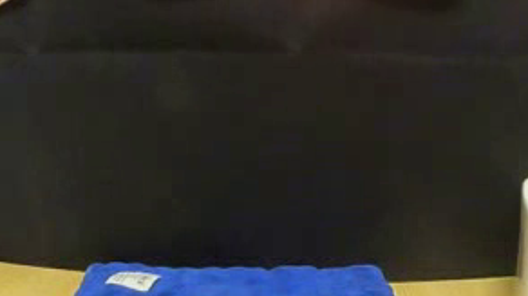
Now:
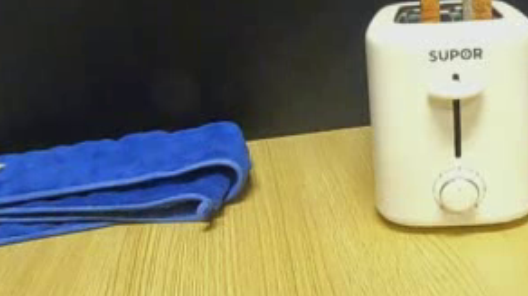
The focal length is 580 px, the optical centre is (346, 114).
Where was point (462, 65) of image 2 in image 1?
out of view
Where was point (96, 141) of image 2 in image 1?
[248, 265]
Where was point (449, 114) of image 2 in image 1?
out of view
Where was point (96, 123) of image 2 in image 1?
[251, 249]
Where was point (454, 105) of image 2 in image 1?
out of view
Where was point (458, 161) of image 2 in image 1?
out of view
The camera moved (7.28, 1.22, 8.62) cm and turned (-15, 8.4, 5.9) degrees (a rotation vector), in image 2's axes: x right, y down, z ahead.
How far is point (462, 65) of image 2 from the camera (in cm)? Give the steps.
Match in image 1: out of view, so can't triangulate
Depth ≈ 37.4 cm
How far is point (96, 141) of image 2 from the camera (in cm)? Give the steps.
Match in image 1: (248, 265)
Lens distortion: too large to triangulate
Depth ≈ 62.0 cm
